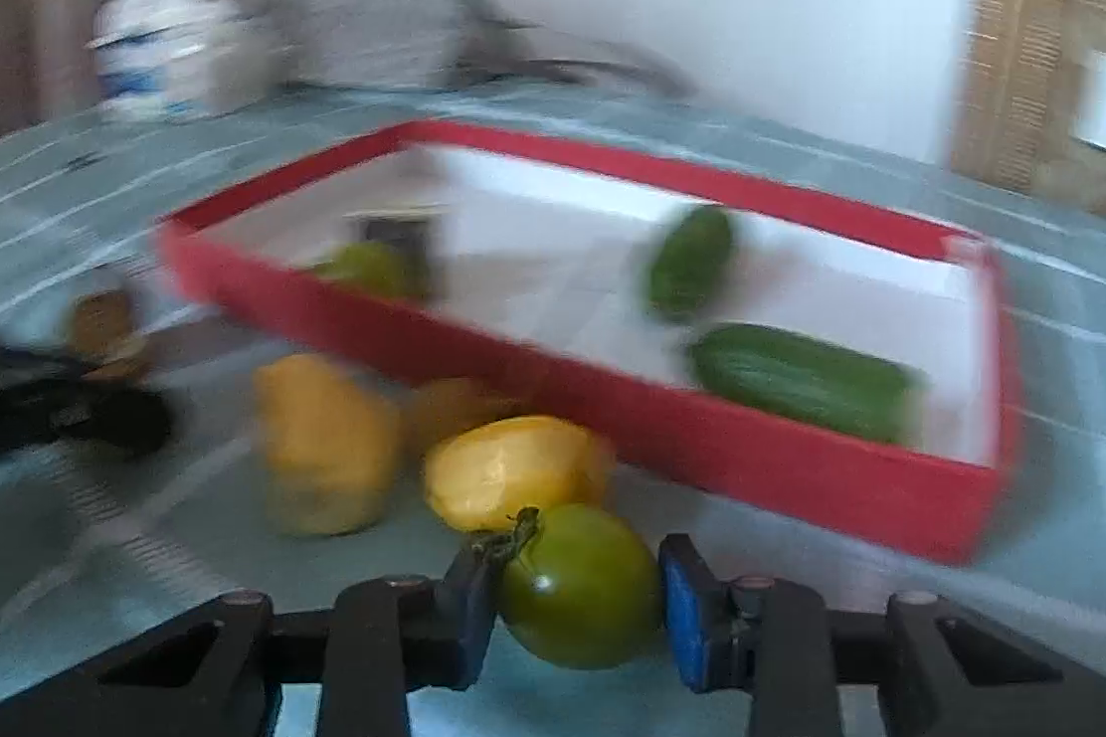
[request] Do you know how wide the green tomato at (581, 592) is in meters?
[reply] 0.028
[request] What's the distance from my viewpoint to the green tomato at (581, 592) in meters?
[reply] 0.121
